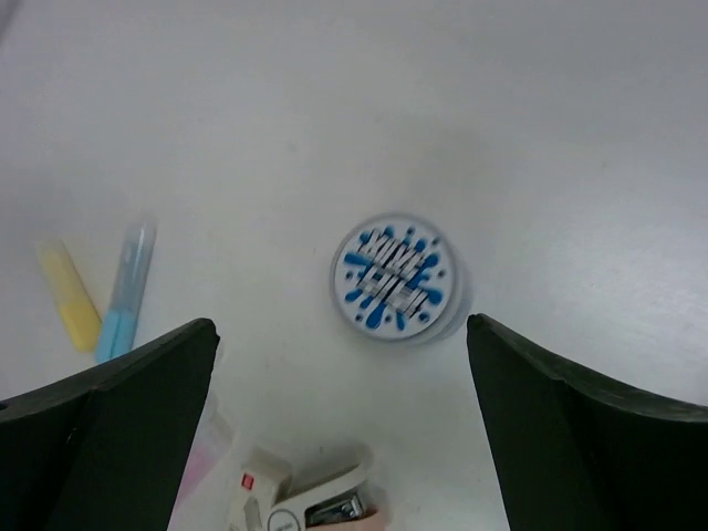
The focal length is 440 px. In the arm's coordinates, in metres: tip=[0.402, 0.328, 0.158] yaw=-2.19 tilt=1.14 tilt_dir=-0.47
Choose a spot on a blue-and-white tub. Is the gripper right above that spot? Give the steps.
Blue-and-white tub: pixel (397, 278)
Where the gripper would land: (386, 339)
Error right in the image ≈ 0.007 m
Error up in the image ≈ 0.028 m
Image right, in the arm's axes = (cos(yaw), sin(yaw)) = (cos(-2.19), sin(-2.19)) = (-0.580, -0.814)
Image up, in the arm's axes = (-sin(yaw), cos(yaw)) = (0.814, -0.580)
Move = error right × image right + error up × image up = 0.007 × (-0.580, -0.814) + 0.028 × (0.814, -0.580) = (0.019, -0.022) m
New position = tip + move = (0.402, 0.328) + (0.019, -0.022) = (0.421, 0.306) m
Length of the move = √(0.019² + (-0.022)²) = 0.029 m
Lined up (within 0.02 m)? 0.029 ≥ 0.02, so no
